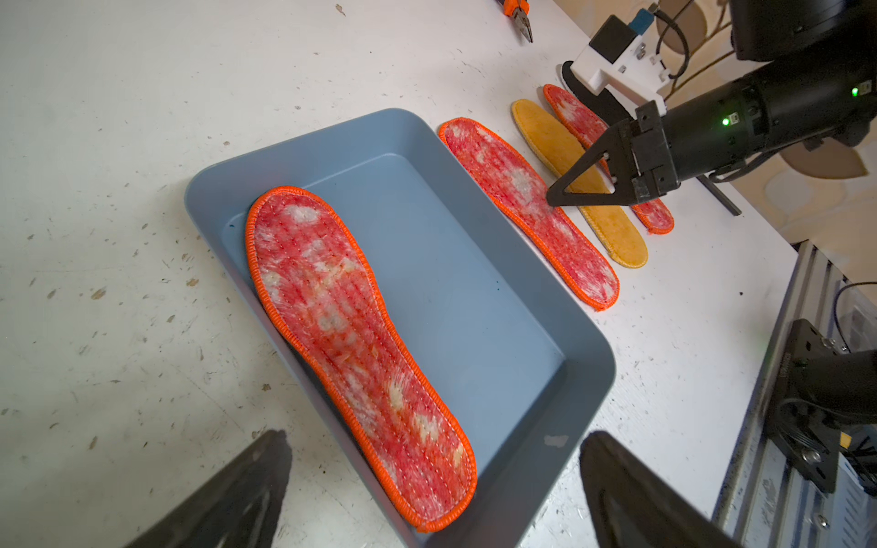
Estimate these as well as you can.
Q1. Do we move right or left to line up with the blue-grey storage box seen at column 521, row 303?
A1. right

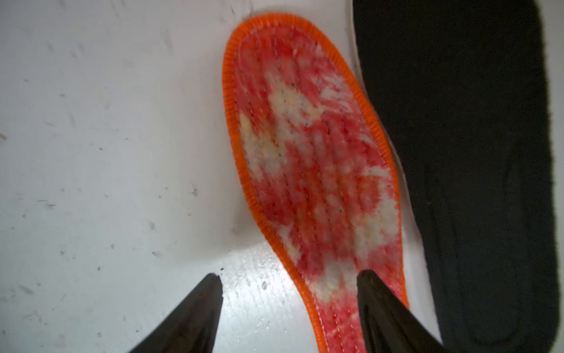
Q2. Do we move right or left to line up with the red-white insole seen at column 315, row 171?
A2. right

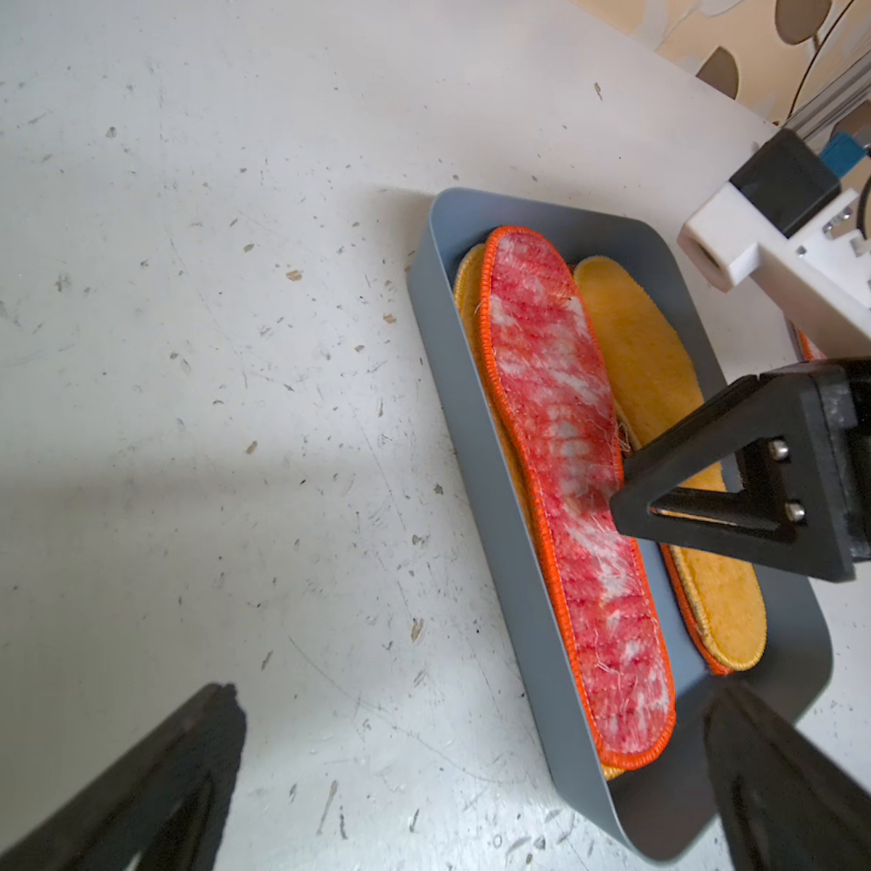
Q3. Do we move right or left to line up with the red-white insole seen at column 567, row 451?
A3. right

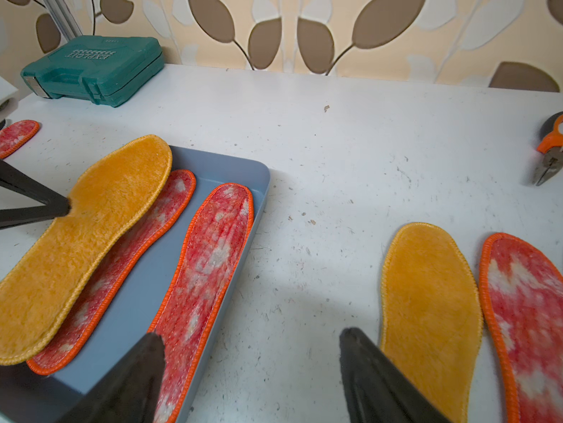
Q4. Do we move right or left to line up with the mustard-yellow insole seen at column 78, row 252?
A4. left

